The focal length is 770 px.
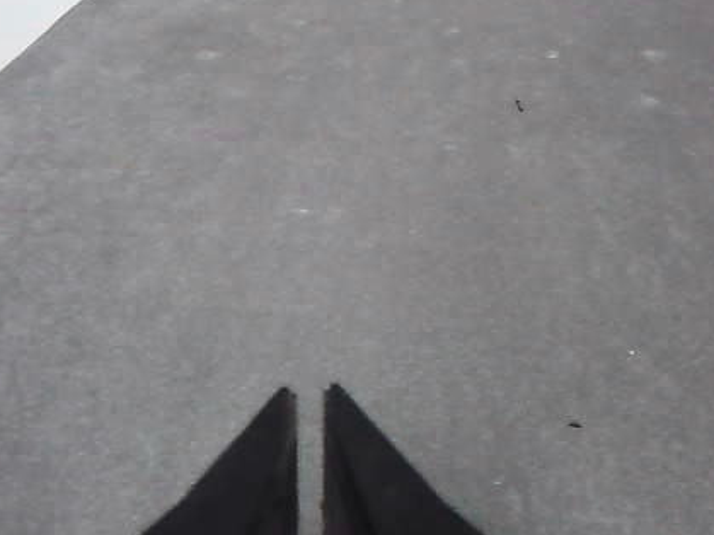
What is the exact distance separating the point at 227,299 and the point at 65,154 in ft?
0.529

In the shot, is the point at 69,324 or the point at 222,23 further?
the point at 222,23

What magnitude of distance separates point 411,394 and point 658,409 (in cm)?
8.4

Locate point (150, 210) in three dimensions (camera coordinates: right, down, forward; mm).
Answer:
(-101, -28, 372)

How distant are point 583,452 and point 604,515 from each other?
2.4 centimetres

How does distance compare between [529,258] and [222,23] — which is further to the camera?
[222,23]

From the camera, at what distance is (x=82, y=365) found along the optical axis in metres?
0.289

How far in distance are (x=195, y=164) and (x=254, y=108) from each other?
71 mm

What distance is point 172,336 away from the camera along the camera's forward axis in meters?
0.303

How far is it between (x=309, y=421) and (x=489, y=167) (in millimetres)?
192

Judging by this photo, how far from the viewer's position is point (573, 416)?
0.902ft

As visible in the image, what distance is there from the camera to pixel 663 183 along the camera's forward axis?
395 millimetres

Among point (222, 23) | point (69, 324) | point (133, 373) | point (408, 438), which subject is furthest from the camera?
point (222, 23)

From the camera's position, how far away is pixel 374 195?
0.384 metres

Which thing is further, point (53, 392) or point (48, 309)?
point (48, 309)

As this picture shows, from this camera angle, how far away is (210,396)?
279 mm

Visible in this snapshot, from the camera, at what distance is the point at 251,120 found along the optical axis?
44.8 centimetres

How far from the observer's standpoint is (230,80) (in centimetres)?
49.2

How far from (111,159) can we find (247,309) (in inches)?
5.93

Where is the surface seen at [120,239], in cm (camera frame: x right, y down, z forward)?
(-11.0, -1.3, 35.3)

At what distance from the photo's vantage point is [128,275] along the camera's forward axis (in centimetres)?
33.3

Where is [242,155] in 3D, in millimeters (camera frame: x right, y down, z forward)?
(-62, -61, 415)

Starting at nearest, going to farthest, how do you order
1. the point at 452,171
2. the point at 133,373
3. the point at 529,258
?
the point at 133,373 → the point at 529,258 → the point at 452,171
